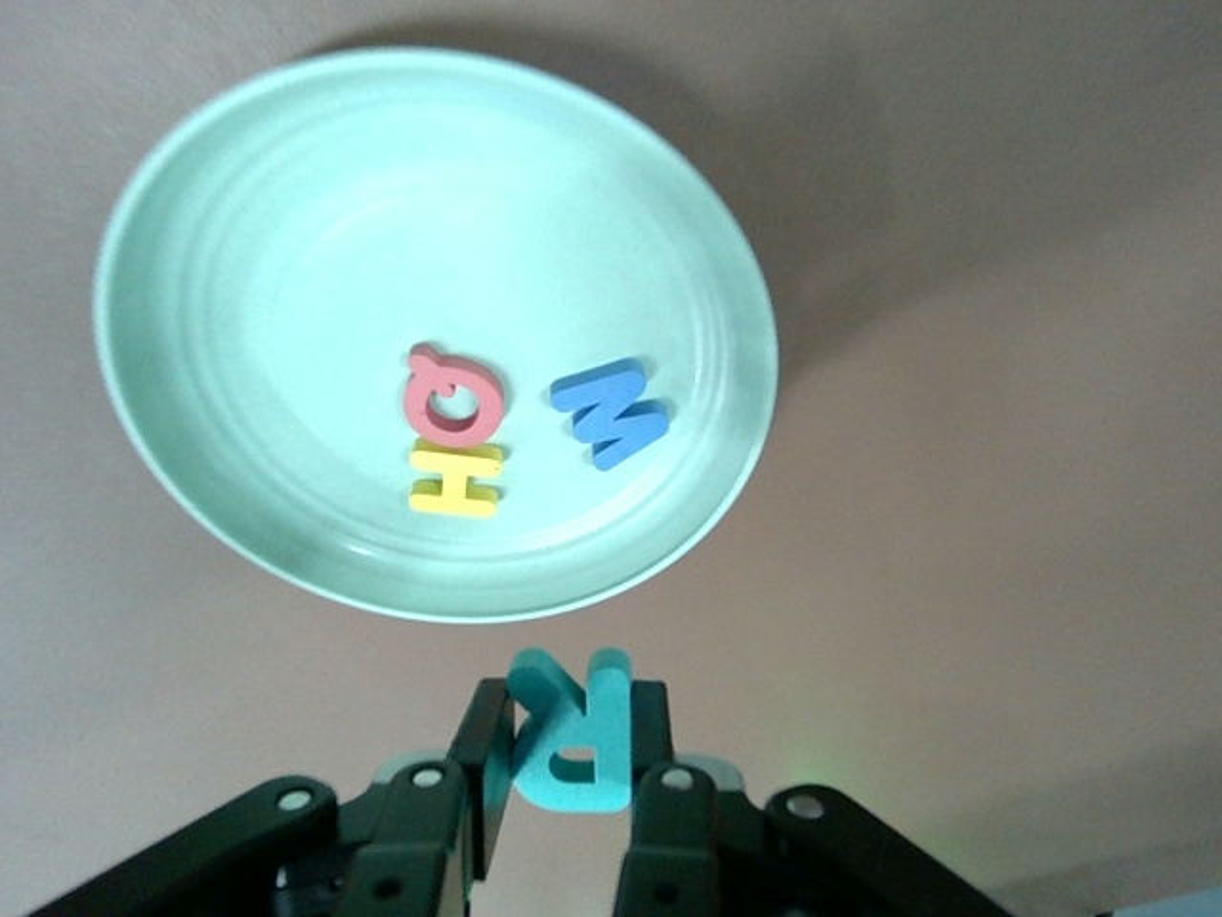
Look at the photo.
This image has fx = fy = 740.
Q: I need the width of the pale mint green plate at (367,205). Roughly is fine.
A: 190mm.
